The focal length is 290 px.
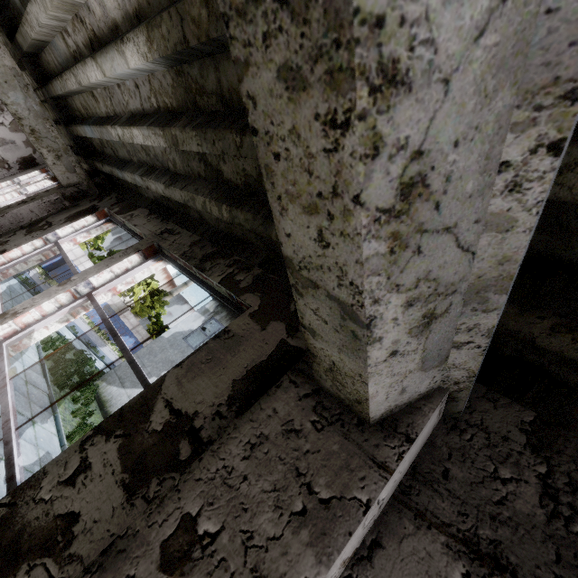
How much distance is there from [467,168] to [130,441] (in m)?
1.76

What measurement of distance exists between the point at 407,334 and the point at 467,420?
739 mm

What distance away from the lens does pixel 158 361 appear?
15.4 m

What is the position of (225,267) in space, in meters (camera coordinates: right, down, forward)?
(-0.55, -0.18, 2.48)

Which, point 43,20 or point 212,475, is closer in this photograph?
point 212,475

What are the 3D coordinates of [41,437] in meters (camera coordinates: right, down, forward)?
(-6.81, 4.08, 7.93)

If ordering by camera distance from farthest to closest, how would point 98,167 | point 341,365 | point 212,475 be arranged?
point 98,167
point 212,475
point 341,365

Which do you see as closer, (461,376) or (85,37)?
(461,376)

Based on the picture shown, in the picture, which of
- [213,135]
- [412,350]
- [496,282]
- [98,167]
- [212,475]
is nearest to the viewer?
[496,282]

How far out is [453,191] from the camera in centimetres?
56

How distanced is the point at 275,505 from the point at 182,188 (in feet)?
8.30

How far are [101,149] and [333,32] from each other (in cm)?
550

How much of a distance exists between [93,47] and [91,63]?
362 millimetres

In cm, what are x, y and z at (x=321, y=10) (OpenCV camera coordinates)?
(4, -36, 37)

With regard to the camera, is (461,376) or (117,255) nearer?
(461,376)

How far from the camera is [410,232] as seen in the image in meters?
0.58

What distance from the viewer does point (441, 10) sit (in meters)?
0.38

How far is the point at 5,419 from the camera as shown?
1869 millimetres

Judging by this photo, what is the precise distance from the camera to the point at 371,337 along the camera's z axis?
0.74m

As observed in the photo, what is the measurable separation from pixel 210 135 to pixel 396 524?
2.10 metres

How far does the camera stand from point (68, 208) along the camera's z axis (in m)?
4.79

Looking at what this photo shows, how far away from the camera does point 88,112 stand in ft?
13.0

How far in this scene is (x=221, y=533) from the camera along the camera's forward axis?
2.96 ft
